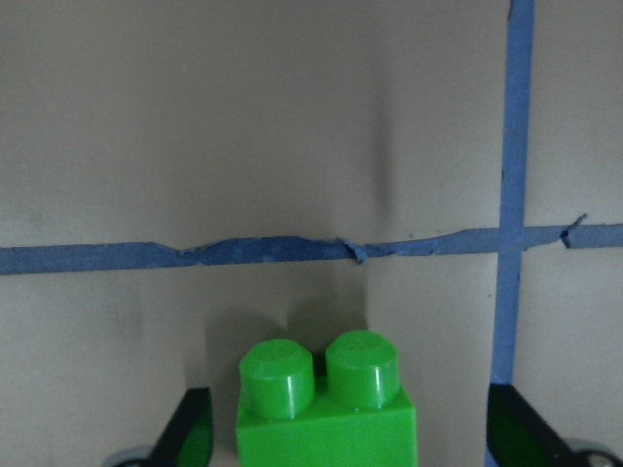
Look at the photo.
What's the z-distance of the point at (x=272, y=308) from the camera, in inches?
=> 7.0 in
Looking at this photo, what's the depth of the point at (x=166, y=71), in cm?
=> 15.7 cm
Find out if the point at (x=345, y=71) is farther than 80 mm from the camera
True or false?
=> true
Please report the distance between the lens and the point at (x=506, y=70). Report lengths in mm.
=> 167 mm
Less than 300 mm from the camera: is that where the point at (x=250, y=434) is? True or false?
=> true
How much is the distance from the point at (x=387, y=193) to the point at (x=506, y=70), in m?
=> 0.063 m
